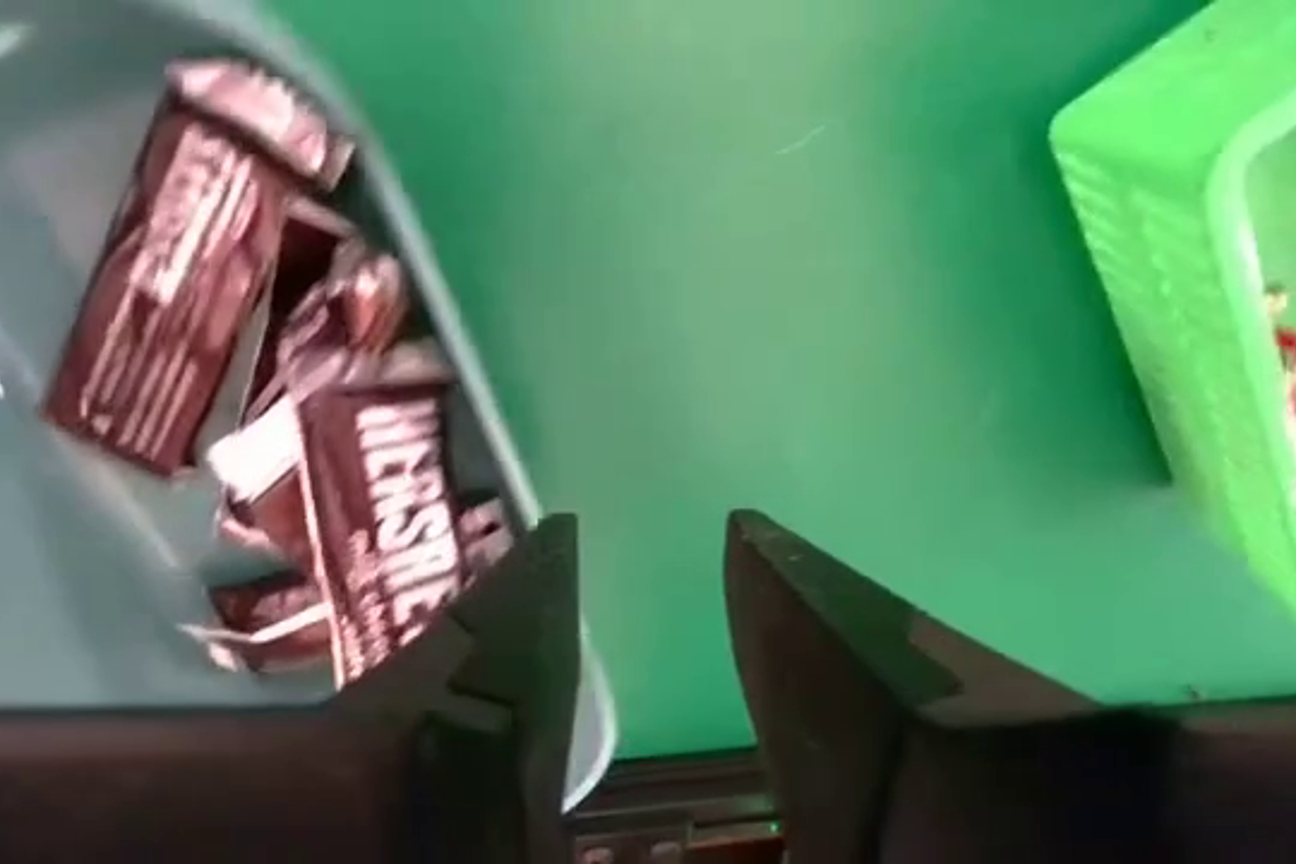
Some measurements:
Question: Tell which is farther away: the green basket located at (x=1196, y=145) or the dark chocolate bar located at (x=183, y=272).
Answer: dark chocolate bar

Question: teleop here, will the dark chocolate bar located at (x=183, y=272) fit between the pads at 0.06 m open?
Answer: Yep

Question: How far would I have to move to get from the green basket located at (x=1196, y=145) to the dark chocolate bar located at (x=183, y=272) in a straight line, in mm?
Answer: 163

